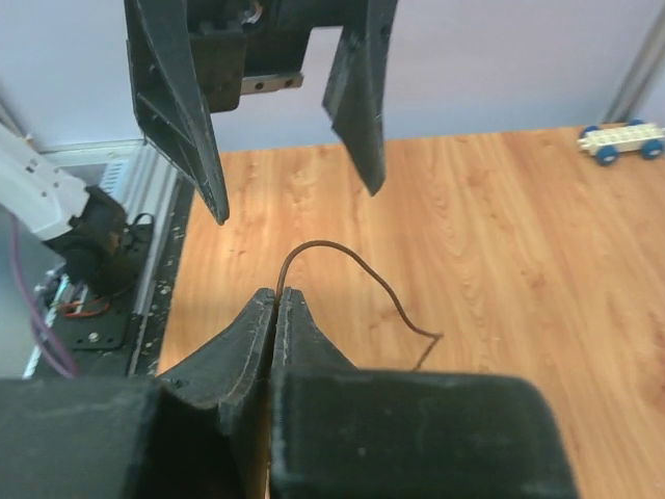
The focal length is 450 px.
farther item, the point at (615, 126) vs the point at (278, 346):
the point at (615, 126)
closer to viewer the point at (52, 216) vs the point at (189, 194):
the point at (52, 216)
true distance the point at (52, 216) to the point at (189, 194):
0.273 m
